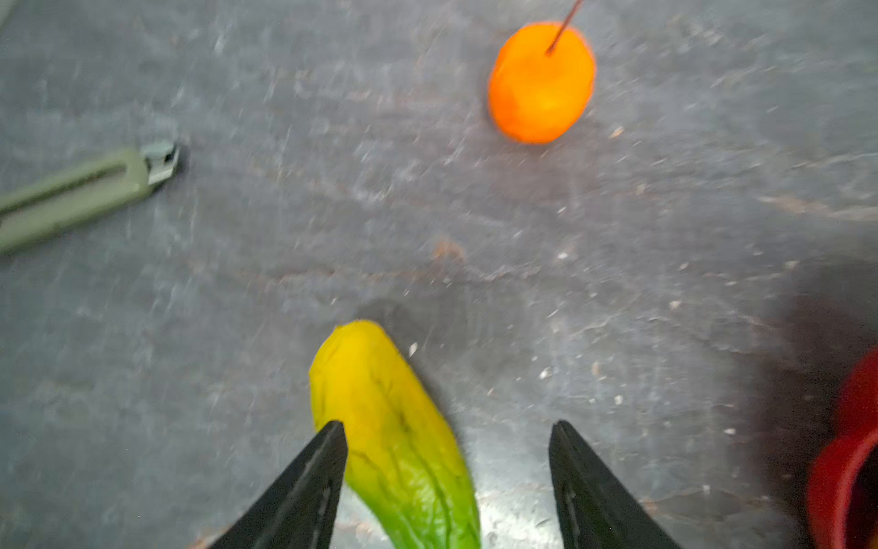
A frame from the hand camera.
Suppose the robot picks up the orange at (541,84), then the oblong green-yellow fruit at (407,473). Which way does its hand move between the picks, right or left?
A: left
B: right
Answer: A
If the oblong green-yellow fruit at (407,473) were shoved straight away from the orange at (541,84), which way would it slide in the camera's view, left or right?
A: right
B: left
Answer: B
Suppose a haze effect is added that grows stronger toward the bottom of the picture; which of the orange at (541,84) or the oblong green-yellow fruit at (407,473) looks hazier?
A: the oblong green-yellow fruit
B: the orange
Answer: A
